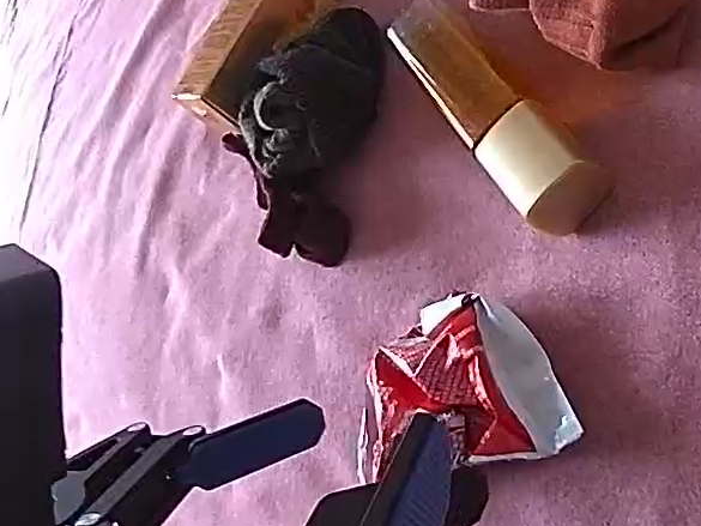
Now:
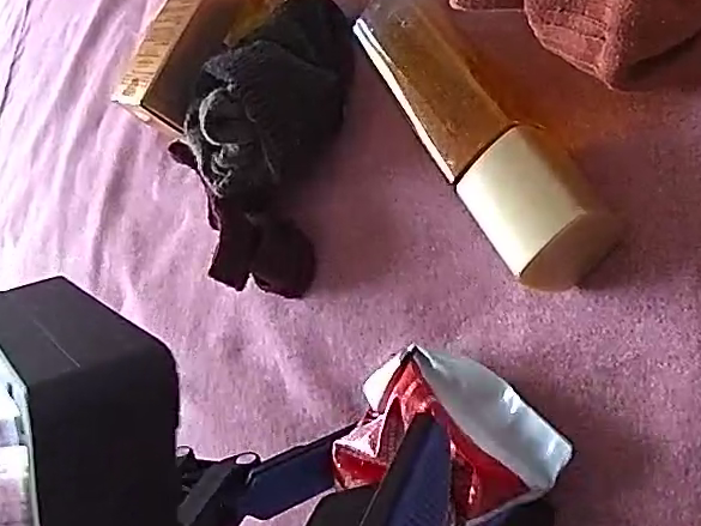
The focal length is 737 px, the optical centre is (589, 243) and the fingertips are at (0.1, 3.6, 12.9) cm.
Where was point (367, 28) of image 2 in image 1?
[397, 33]
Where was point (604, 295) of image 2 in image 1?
[597, 238]
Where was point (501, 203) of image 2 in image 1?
[510, 158]
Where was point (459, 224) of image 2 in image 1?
[477, 189]
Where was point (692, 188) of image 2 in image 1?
[666, 146]
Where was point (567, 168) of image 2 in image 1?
[564, 133]
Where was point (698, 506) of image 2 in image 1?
[677, 407]
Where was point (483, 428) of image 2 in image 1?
[495, 362]
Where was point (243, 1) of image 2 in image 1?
[288, 17]
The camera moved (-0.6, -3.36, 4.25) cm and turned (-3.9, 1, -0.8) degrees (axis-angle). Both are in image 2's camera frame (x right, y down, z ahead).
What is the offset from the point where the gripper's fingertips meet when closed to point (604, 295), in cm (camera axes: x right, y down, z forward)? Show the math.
Match in image 1: (597, 238)
Lens distortion: small
With the camera's turn undone = (597, 238) rotated by (3.9, -1, 0.8) degrees = (585, 188)
Shift in y = 188 - 295 = -107 px
Pixels from centre = 188 - 243 = -55 px
Depth = (focal length * move down - pixels from centre * move ahead) / shift = (737 * (-3.36) - (-55) * 4.25) / (-107) = (-2476.32 - (-233.75)) / (-107) = -2242.57 / (-107) = 21.0 cm
Right of the camera = (x - centre x) * depth / focal length = (604 - 589) * 21.0 / 737 = 0.4 cm
Down from the camera = (y - centre y) * depth / focal length = (295 - 243) * 21.0 / 737 = 1.5 cm
From the fingertips = (right, down, depth) - fingertips = (0.4, 1.5, 21.0) - (0.1, 3.6, 12.9) = (0.3, -2.1, 8.1) cm
If I closed now, would that point be between the fingertips? no
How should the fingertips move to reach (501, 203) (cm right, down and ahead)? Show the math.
Match in image 1: (510, 158)
Lens distortion: small
With the camera's turn undone = (510, 158) rotated by (3.9, -1, 0.8) degrees = (498, 105)
Shift in y = 105 - 203 = -98 px
Pixels from centre = 105 - 243 = -138 px
Depth = (focal length * move down - pixels from centre * move ahead) / shift = (737 * (-3.36) - (-138) * 4.25) / (-98) = (-2476.32 - (-586.5)) / (-98) = -1889.82 / (-98) = 19.3 cm
Right of the camera = (x - centre x) * depth / focal length = (501 - 589) * 19.3 / 737 = -2.3 cm
Down from the camera = (y - centre y) * depth / focal length = (203 - 243) * 19.3 / 737 = -1.0 cm
From the fingertips = (right, down, depth) - fingertips = (-2.3, -1.0, 19.3) - (0.1, 3.6, 12.9) = (-2.4, -4.6, 6.4) cm
If I closed now, would that point be between the fingertips? no
